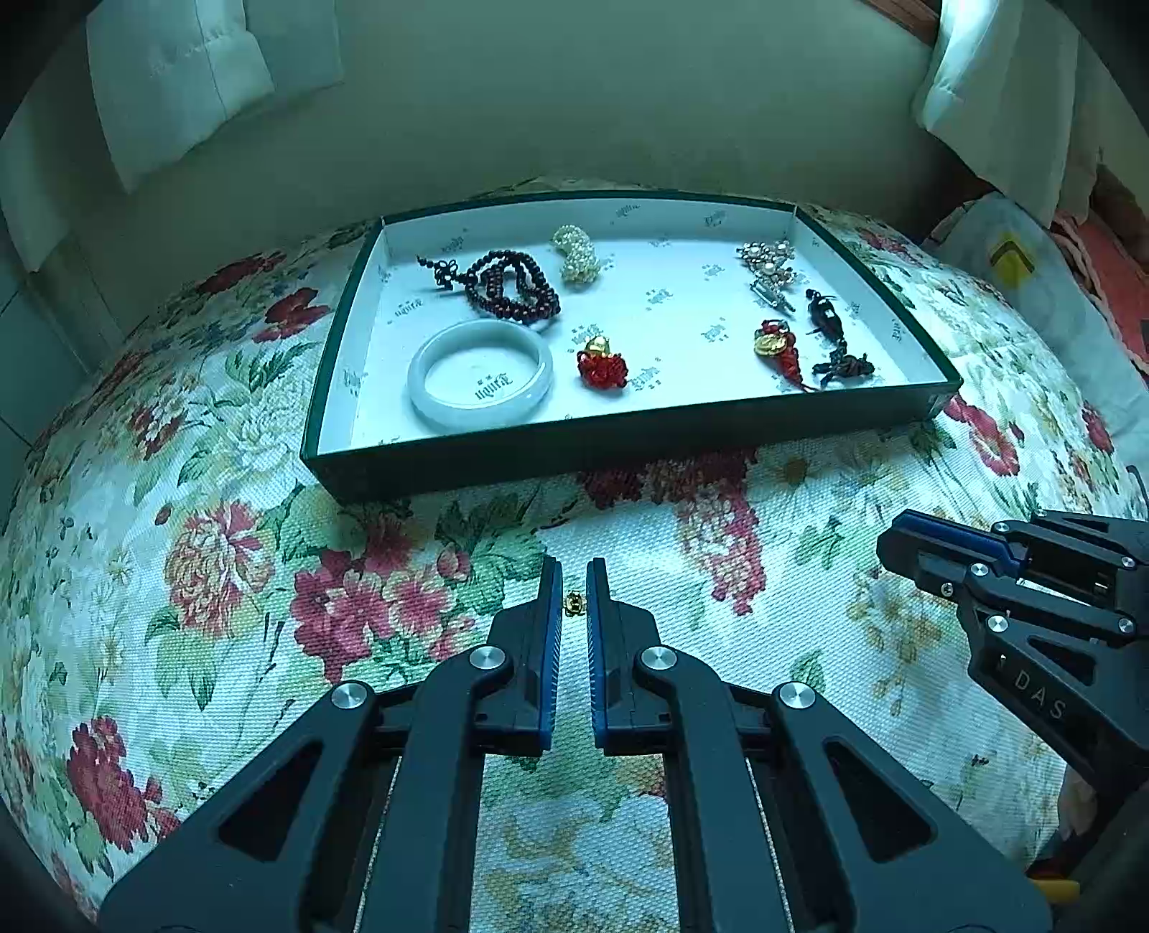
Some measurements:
To fit around the red knot charm, the fingers should spread 0.03 m.
In the depth comparison of the floral cloth and the brooch, the closer one is the floral cloth.
The Euclidean distance from the brooch at [769, 258] to the dark pendant at [826, 316] measures 0.07 m.
The depth of the green tray is 0.17 m.
